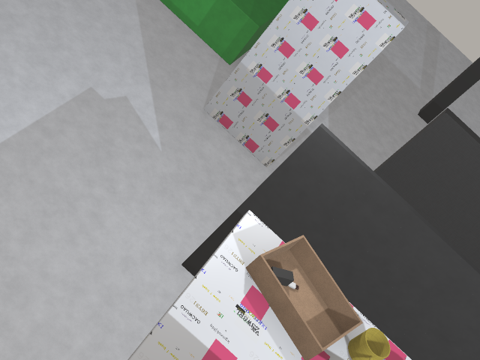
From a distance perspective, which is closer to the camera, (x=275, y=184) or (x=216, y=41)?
(x=275, y=184)

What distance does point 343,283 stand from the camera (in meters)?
2.331

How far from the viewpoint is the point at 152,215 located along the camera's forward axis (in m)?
2.722

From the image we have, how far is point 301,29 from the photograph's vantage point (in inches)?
112.68

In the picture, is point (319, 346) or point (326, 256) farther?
point (326, 256)

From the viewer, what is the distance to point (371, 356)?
1.787 metres

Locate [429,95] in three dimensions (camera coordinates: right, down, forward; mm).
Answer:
(1414, -630, 4857)

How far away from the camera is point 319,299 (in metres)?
1.897

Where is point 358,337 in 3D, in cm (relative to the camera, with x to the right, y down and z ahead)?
(33.5, 44.3, 183.4)

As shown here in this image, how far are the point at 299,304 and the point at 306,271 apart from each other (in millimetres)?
117

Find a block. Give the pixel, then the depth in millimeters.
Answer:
(283,275), 1821 millimeters

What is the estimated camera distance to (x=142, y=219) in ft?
8.799

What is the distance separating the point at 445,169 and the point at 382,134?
3.948 feet

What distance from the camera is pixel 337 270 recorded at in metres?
2.313

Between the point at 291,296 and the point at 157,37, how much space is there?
2.015m

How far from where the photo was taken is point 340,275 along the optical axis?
2.319 metres

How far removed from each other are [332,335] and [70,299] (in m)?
0.973
